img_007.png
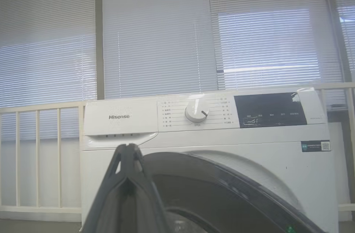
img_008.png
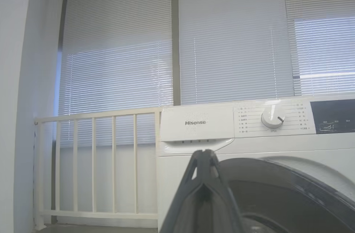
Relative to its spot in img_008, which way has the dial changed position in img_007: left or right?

left

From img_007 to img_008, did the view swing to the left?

yes

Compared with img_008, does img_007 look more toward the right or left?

right

